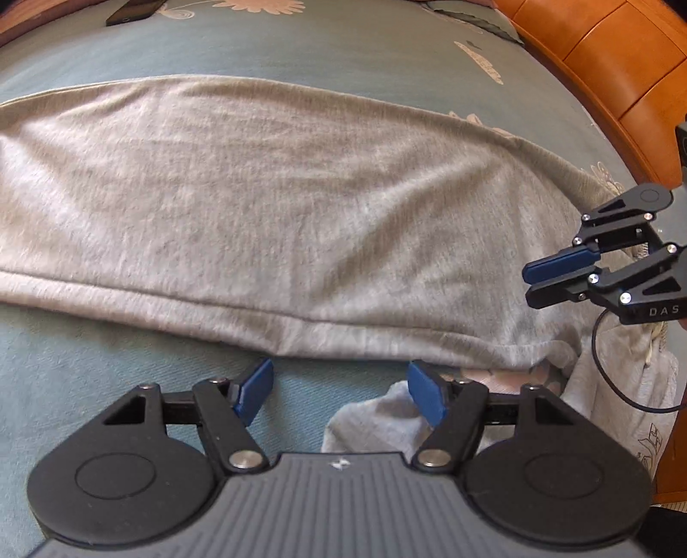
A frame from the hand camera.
the spot at pixel (224, 258) z-depth: 16 cm
camera proximity the spot at pixel (538, 298) vs the spot at pixel (268, 350): the spot at pixel (268, 350)
the spot at pixel (309, 266) camera range: 18 cm
